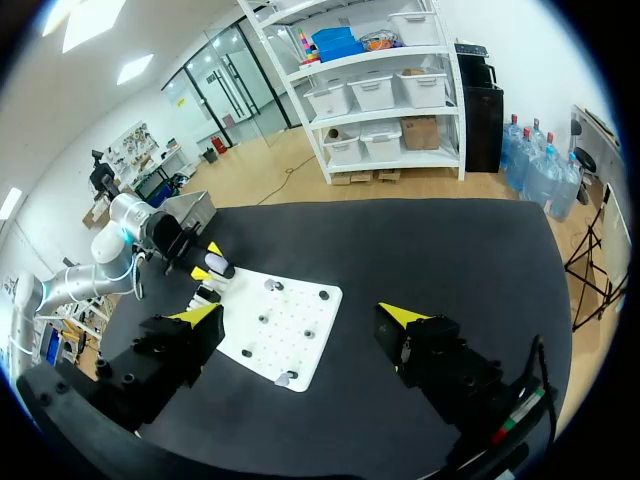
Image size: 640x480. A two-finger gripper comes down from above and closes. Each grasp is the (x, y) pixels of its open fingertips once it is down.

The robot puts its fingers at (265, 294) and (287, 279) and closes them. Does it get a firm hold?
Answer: Yes

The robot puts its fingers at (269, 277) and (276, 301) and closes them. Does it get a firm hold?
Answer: Yes

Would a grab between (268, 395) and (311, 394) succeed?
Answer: No

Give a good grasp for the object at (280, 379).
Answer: [[272, 382], [306, 377]]

